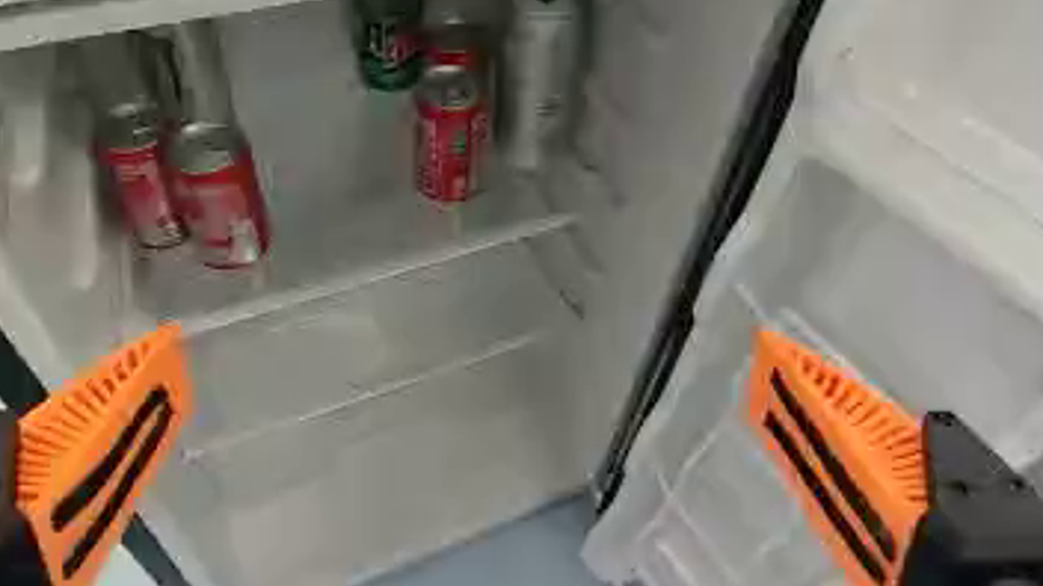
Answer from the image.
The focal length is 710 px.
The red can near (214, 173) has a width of 6 cm.
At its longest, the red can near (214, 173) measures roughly 11 cm.
